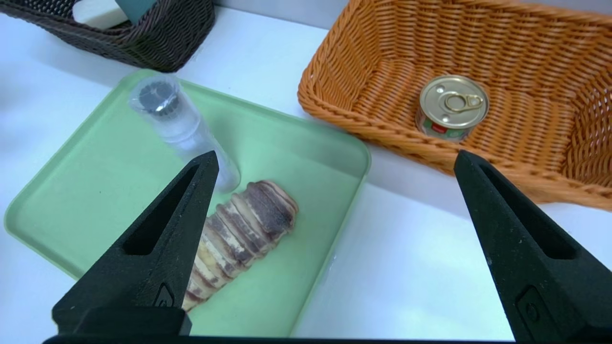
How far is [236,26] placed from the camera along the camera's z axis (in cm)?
48.9

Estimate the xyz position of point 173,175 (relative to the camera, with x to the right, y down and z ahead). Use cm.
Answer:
(-16.3, 0.2, 37.4)

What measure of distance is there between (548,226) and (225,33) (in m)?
0.506

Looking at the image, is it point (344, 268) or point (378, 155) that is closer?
point (344, 268)

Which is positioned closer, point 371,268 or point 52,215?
point 371,268

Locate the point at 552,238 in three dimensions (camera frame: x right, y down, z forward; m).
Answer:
(0.063, 0.017, 0.079)

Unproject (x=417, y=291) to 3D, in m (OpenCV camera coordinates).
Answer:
(0.100, 0.108, 0.283)

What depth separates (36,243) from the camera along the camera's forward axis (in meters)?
0.358

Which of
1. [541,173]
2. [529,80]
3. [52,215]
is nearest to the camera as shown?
[541,173]

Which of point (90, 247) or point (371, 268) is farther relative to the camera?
point (90, 247)

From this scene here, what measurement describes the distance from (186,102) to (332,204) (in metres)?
0.174

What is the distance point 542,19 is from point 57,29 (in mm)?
551

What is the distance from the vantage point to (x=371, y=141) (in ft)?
1.161

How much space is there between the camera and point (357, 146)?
1.156ft

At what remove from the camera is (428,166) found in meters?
0.337

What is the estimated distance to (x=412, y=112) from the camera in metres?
0.356

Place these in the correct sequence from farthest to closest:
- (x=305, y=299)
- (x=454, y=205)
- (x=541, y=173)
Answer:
1. (x=454, y=205)
2. (x=305, y=299)
3. (x=541, y=173)

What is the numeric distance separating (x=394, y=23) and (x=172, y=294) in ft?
1.251

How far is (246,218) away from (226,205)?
2.8 centimetres

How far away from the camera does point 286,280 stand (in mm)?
302

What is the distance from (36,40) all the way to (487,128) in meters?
0.737

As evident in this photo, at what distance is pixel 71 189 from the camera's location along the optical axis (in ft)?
1.266

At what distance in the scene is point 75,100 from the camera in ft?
1.521
